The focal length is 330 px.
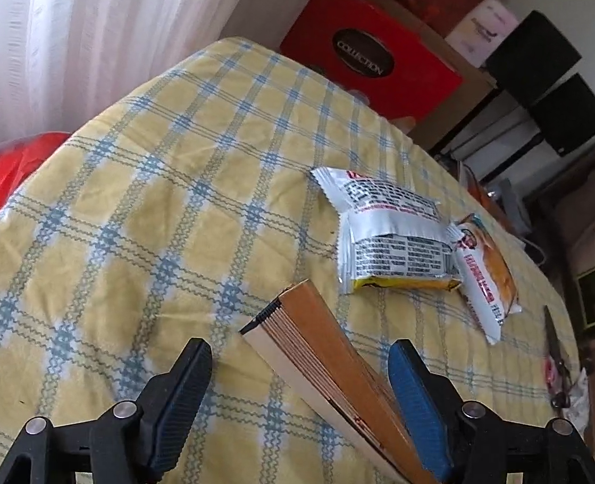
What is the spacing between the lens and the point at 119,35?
0.752ft

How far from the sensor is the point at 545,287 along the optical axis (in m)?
0.354

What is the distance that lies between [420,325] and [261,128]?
159 millimetres

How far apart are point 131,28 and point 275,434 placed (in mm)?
331

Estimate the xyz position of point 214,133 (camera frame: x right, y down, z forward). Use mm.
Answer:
(-49, -64, 181)

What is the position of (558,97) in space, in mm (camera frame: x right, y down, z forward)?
(736, -424, 642)

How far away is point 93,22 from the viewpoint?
0.683ft

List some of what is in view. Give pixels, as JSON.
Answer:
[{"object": "white curtain", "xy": [37, 24]}]

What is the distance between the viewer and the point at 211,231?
14.6 centimetres

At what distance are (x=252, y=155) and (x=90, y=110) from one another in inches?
10.08

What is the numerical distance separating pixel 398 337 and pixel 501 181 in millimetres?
1115

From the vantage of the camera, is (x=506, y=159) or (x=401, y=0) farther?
(x=506, y=159)

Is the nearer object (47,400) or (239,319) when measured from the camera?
(47,400)

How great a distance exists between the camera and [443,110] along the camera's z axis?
1.977ft

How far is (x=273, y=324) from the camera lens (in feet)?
0.396

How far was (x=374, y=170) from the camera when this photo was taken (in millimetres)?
244

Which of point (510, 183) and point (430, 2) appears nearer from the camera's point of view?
point (430, 2)

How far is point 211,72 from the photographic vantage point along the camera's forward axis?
0.704ft
